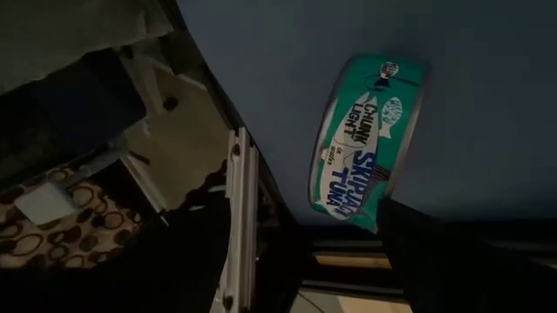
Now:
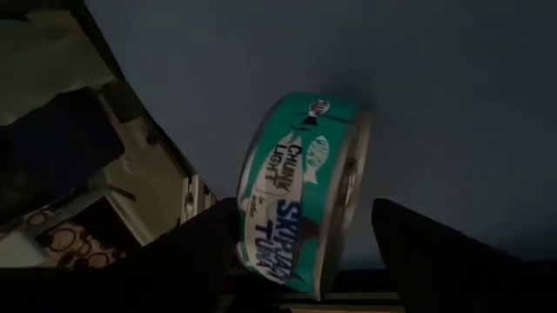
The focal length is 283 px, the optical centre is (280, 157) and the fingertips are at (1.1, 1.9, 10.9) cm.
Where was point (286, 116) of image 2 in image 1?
[360, 76]
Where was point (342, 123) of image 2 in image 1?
[412, 85]
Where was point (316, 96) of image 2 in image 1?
[380, 58]
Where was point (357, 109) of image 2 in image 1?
[424, 73]
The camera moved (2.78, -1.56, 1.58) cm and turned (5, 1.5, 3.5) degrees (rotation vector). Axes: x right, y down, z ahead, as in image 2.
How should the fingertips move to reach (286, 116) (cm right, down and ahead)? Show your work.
Match in image 1: (360, 76)
Lens distortion: small
Without the rotation = (360, 76) rotated by (-5, -1.5, -3.5) degrees = (346, 98)
Parallax in x = 346 − 286 = 60 px
Pixels from centre = 346 − 280 = 66 px
Depth = (focal length × move right − pixels from centre × move ahead) ÷ parallax = (283 × 2.78 − 66 × 1.58) ÷ 60 = (786.74 − 104.28) ÷ 60 = 682.46 ÷ 60 = 11.4 cm
Right of the camera = (x − centre x) × depth ÷ focal length = (286 − 280) × 11.4 ÷ 283 = 0.2 cm
Down from the camera = (y − centre y) × depth ÷ focal length = (116 − 157) × 11.4 ÷ 283 = -1.7 cm
From the fingertips = (right, down, depth) − fingertips = (0.2, -1.7, 11.4) − (1.1, 1.9, 10.9) = (-0.9, -3.6, 0.5) cm
Between the fingers? no
